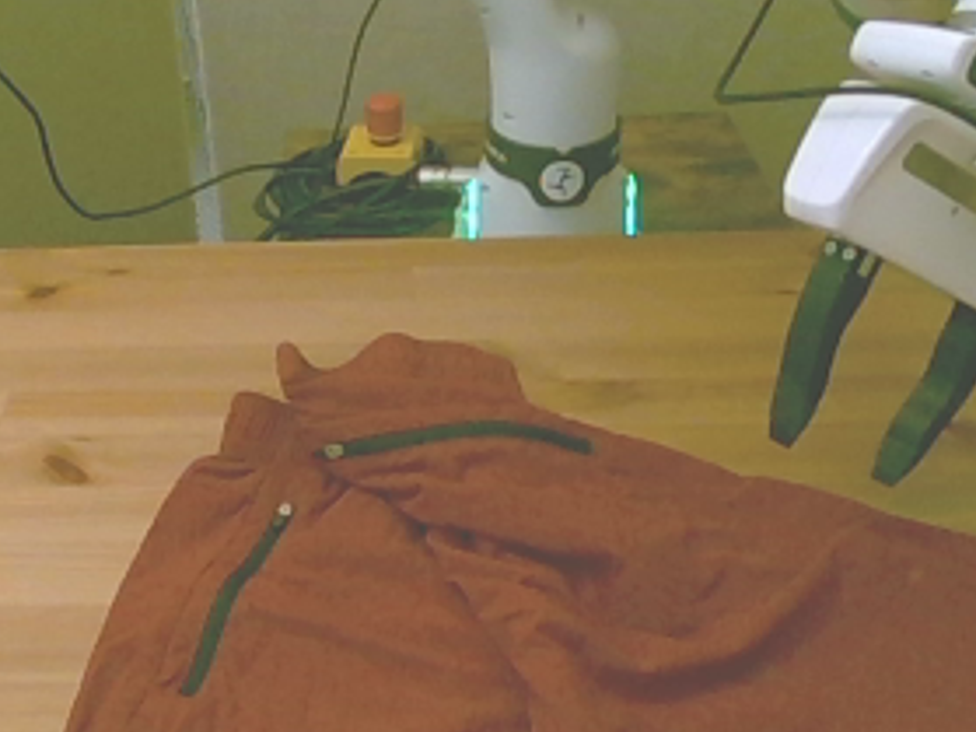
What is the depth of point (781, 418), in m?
0.667
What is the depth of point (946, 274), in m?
0.662
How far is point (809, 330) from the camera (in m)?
0.658
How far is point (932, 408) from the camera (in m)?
0.702
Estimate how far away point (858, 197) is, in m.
0.618
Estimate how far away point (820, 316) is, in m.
0.654
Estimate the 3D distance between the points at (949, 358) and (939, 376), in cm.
1.0
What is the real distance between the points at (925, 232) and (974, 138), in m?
0.048
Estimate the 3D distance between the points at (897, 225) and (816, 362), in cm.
7.3
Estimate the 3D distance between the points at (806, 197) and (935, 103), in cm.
6.8
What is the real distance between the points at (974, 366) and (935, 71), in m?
0.175
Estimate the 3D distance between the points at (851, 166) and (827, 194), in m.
0.016
